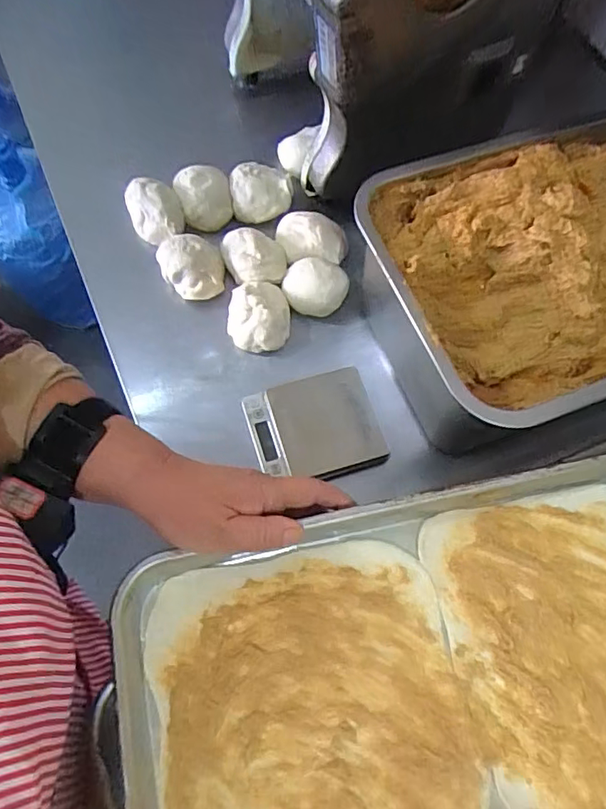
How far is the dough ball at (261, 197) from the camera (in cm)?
64.5
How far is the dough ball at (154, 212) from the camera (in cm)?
61.7
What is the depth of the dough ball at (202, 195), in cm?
63.5
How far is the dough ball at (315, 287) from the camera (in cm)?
59.2
